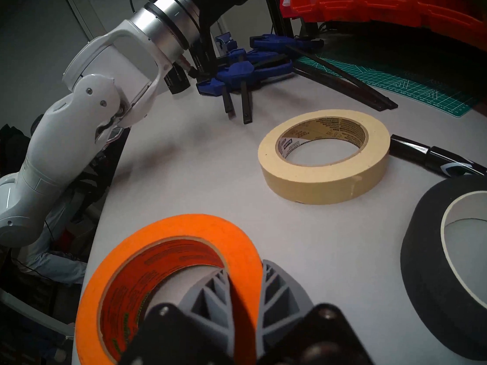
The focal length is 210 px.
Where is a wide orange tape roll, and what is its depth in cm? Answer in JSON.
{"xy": [165, 229], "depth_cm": 14.8}
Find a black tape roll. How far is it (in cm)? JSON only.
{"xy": [440, 298], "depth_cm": 7.9}
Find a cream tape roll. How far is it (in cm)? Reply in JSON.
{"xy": [326, 184], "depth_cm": 15.2}
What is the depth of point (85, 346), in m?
0.10
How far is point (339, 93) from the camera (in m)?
0.29
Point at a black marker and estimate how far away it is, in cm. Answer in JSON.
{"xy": [440, 160], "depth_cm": 13.9}
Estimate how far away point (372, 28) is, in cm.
45.8
